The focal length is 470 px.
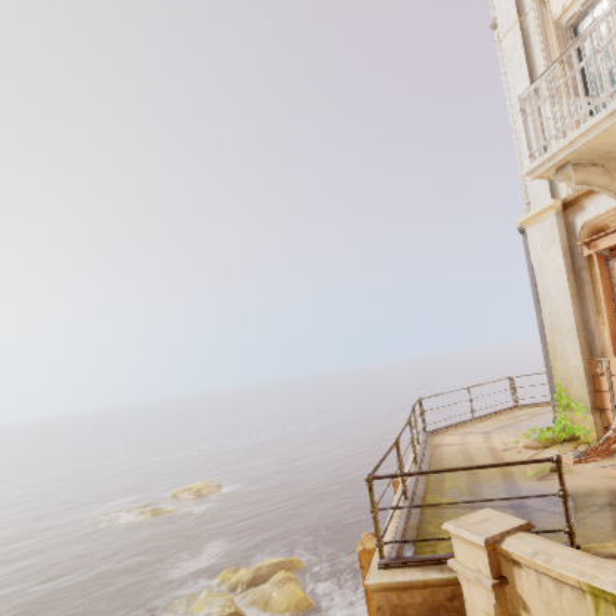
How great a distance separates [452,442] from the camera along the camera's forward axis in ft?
35.9

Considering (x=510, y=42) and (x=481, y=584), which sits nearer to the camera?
(x=481, y=584)

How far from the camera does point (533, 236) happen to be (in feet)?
31.3

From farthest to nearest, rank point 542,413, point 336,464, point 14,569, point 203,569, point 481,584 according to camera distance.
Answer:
point 336,464
point 14,569
point 203,569
point 542,413
point 481,584

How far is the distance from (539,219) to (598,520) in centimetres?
617

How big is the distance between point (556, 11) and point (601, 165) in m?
4.42

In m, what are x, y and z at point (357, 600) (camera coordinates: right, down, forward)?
(2.44, 13.96, 21.46)

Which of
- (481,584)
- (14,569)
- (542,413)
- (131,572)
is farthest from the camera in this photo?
(14,569)

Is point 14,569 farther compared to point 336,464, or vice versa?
point 336,464

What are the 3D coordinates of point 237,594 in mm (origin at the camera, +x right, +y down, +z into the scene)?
(-3308, 14096, 22799)

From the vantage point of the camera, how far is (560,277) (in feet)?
29.0

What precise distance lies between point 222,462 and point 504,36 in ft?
219

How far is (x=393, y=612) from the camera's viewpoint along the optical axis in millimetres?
4637

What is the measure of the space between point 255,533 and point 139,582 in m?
8.08

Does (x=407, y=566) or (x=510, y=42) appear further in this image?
(x=510, y=42)

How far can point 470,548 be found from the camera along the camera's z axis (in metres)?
3.93

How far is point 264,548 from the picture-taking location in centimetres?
3081

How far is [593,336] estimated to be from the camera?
8426mm

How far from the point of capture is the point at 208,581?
27385 mm

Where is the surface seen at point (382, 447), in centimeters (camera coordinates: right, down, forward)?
(965, 1775, 5756)

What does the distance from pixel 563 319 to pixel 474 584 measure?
6528mm

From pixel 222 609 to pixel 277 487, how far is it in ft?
86.8

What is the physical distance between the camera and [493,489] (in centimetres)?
687
